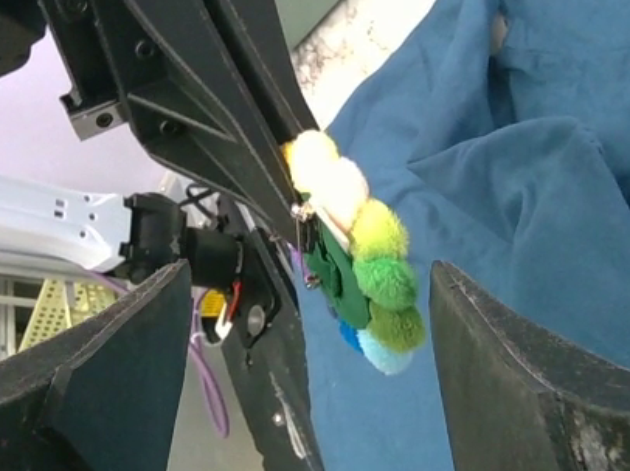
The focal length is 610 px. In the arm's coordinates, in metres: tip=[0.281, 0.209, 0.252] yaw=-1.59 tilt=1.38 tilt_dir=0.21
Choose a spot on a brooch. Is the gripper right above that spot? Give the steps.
Brooch: pixel (360, 259)
Spot straight below the gripper: (355, 285)
Offset right in the picture ≈ 0.012 m
Offset up in the picture ≈ 0.002 m
Picture right, in the arm's axes = (cos(yaw), sin(yaw)) = (cos(-1.59), sin(-1.59)) = (-0.019, -1.000)
Picture up, in the arm's axes = (-sin(yaw), cos(yaw)) = (1.000, -0.019)
Move = offset right × picture right + offset up × picture up = 0.012 × (-0.019, -1.000) + 0.002 × (1.000, -0.019) = (0.002, -0.012) m
Target = tip + move = (0.281, 0.209) + (0.002, -0.012) = (0.283, 0.197) m
Length of the move = √(0.002² + (-0.012)²) = 0.012 m
Lined up (within 0.02 m)? 0.012 < 0.02, so yes
